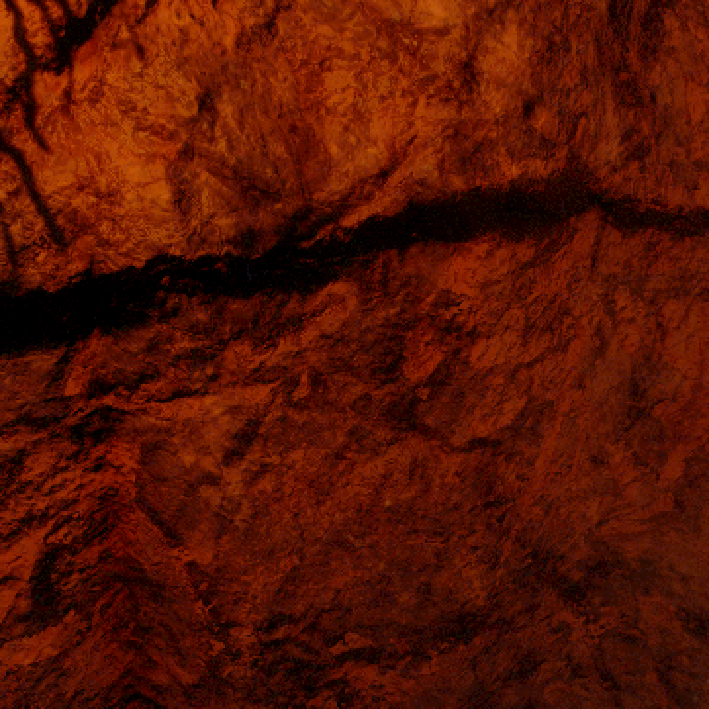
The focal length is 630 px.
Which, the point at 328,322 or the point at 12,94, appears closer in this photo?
the point at 12,94

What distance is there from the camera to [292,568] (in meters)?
1.66

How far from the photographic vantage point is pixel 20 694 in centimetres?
164

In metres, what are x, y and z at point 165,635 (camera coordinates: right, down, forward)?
(-0.50, 0.74, 1.72)

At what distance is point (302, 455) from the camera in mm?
1599

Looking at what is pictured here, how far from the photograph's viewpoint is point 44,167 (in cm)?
131

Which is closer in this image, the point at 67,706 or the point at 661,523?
the point at 67,706

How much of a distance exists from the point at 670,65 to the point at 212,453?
5.33ft

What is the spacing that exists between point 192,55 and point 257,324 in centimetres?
62

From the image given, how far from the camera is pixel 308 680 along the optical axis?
1735 mm

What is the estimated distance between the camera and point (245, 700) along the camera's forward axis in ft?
5.62

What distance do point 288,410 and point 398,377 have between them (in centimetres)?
29

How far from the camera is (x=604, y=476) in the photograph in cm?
187

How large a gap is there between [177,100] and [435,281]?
0.73m

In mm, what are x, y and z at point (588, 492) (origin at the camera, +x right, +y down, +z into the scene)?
(688, 399, 1879)

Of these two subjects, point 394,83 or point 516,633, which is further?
point 516,633

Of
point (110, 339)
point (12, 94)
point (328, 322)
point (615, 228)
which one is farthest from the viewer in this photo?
point (615, 228)

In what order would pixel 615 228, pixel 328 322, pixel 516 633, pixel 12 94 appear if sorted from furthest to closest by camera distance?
pixel 516 633
pixel 615 228
pixel 328 322
pixel 12 94

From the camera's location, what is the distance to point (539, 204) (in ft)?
5.14

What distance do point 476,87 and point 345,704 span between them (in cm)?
165

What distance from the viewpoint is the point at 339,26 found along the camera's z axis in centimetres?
146

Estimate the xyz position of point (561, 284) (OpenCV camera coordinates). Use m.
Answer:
(0.55, -0.19, 1.65)

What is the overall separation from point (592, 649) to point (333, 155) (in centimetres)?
170
